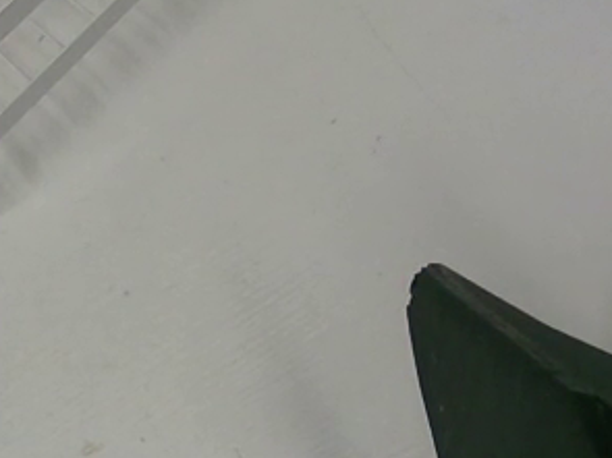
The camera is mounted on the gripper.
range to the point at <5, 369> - 42.1 centimeters.
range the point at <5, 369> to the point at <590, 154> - 31.9 centimeters.
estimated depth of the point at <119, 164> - 45.8 centimeters.
